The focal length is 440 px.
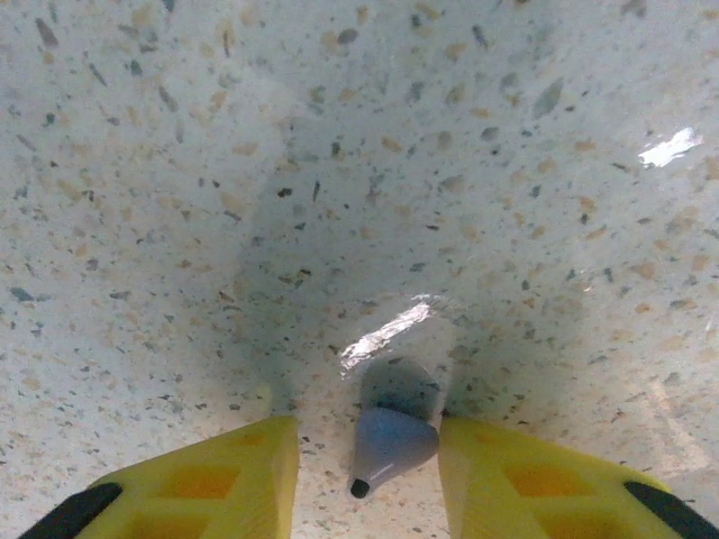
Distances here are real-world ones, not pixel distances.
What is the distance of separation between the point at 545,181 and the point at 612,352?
0.035m

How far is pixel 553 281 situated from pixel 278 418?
57mm

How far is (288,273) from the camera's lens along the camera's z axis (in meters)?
0.075

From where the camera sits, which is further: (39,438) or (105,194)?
(39,438)

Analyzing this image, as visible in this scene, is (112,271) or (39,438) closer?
(112,271)

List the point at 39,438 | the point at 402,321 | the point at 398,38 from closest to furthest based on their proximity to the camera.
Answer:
the point at 398,38 → the point at 402,321 → the point at 39,438

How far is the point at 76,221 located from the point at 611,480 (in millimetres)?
94

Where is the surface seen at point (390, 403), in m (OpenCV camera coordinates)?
(0.006, 0.026, 0.089)

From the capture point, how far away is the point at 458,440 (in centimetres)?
7.7

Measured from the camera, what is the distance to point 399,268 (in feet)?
0.237

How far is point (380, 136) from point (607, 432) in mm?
73

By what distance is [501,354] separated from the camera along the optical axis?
0.260ft

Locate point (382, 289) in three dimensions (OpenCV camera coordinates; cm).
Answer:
(0.4, 0.3, 7.5)

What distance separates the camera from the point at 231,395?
0.307ft

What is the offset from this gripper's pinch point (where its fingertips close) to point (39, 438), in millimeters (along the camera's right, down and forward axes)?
(-84, 7, 18)

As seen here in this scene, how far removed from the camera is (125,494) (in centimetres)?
6.1

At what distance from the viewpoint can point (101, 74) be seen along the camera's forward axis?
6.1 centimetres

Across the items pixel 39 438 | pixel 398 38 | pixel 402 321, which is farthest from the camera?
pixel 39 438

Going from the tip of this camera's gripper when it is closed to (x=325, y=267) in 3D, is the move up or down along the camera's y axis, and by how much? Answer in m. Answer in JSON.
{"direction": "up", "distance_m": 0.036}

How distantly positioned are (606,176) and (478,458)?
0.047m

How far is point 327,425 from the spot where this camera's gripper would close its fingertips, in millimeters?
9

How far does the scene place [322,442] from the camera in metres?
0.099

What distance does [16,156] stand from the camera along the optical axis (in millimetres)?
70

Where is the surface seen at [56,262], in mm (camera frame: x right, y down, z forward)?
(-56, -2, 80)

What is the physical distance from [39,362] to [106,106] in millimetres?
64

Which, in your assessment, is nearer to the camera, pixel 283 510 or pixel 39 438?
pixel 283 510

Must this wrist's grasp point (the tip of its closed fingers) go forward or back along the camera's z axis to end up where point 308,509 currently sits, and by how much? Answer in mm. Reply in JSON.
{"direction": "forward", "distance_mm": 20}
